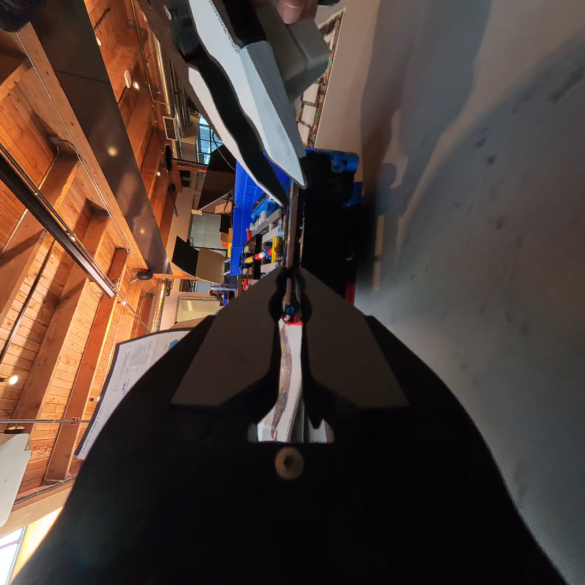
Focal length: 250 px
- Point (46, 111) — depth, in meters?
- 3.341 meters.
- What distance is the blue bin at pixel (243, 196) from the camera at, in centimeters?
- 65.6 centimeters.
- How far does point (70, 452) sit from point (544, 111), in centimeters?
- 617.7 centimeters.
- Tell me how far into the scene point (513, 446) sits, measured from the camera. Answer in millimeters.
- 85 millimeters.
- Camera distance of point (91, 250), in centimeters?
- 460.2 centimeters.
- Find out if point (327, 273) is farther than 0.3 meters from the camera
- No.
